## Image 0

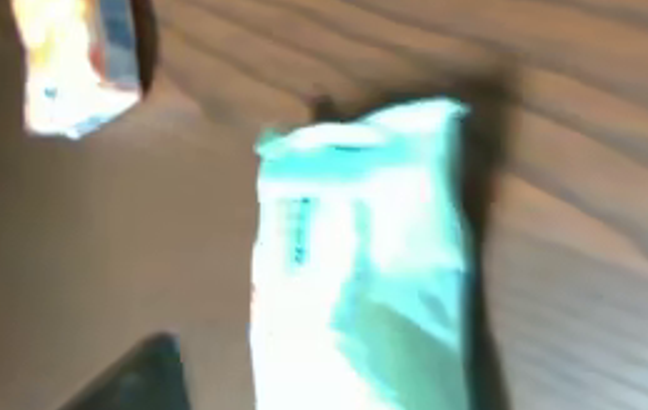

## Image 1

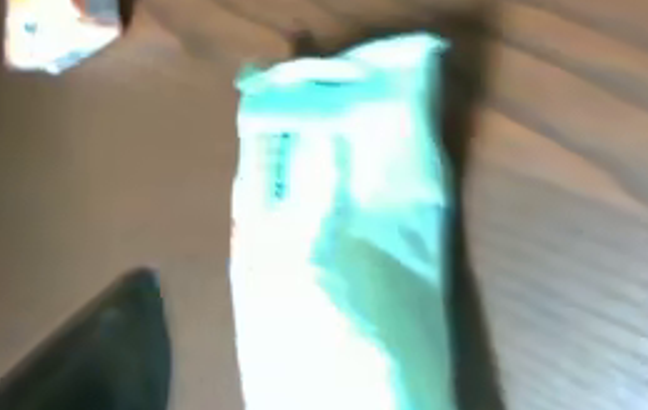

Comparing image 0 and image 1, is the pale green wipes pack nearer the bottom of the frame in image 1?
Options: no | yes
no
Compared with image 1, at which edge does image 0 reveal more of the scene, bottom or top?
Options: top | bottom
top
